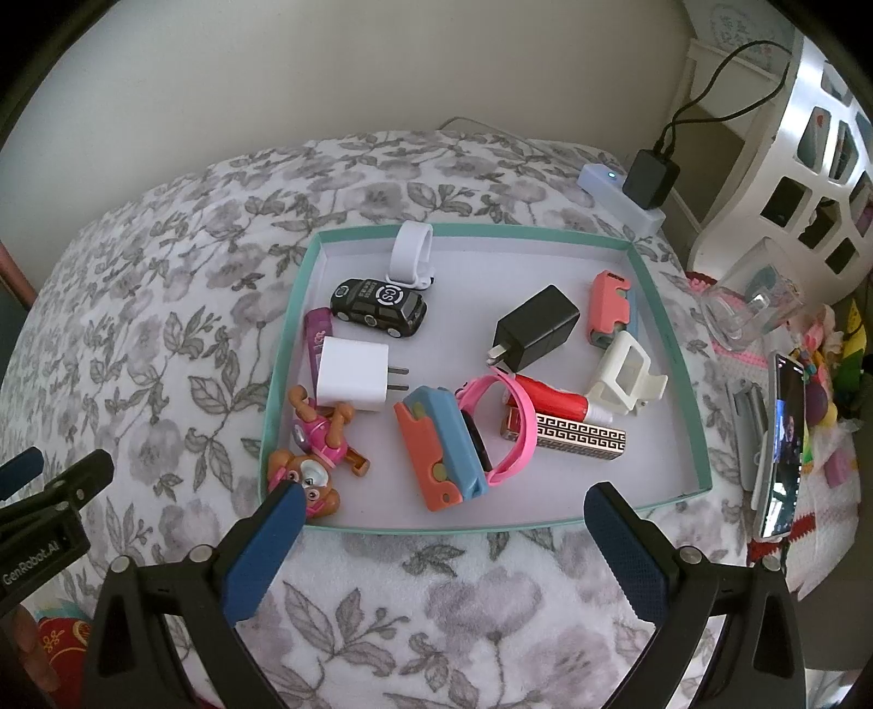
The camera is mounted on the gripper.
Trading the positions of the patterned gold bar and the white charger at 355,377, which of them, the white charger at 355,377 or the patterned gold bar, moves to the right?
the white charger

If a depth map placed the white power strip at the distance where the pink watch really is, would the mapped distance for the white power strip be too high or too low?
too low

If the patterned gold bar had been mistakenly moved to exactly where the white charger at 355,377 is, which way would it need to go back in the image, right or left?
right

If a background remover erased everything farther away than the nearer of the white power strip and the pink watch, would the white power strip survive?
no

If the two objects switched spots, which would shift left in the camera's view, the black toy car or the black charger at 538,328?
the black charger

